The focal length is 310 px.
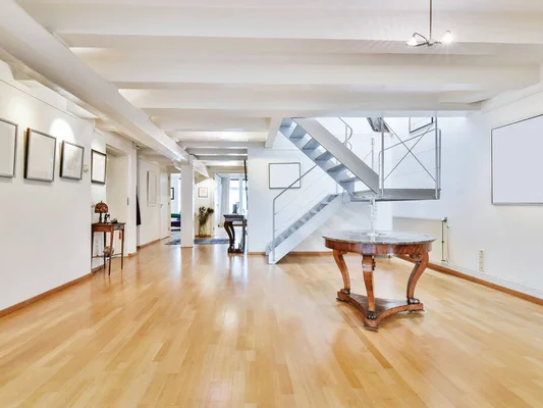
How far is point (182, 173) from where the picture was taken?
25.7 feet

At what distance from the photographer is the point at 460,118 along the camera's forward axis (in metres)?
4.68

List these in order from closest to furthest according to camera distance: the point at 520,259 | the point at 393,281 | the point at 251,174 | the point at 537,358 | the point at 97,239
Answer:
the point at 537,358 < the point at 520,259 < the point at 393,281 < the point at 97,239 < the point at 251,174

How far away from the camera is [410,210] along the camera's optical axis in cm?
586

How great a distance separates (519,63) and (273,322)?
11.9 ft

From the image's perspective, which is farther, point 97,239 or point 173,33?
point 97,239

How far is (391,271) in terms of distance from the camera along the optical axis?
4957mm

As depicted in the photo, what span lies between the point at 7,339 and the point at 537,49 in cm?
486

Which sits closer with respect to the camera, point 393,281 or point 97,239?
point 393,281

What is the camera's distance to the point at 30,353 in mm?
2104

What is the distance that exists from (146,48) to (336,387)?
9.45 ft

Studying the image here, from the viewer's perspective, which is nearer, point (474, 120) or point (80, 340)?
point (80, 340)

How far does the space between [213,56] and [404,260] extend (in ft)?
16.2

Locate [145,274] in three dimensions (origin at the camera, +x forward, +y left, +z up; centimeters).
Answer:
(457, 189, -106)

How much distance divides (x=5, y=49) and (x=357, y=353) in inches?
123

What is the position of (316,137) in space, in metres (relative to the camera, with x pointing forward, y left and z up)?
(4.61, -0.65, 0.98)

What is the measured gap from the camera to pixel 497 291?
12.6 feet

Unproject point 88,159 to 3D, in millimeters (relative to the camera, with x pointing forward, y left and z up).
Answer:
(4362, 2629, 635)

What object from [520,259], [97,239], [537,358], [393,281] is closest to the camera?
[537,358]

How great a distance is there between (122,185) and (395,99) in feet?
16.9

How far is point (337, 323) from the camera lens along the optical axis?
8.95ft

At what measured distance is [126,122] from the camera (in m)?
3.67

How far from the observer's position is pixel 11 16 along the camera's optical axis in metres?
1.81
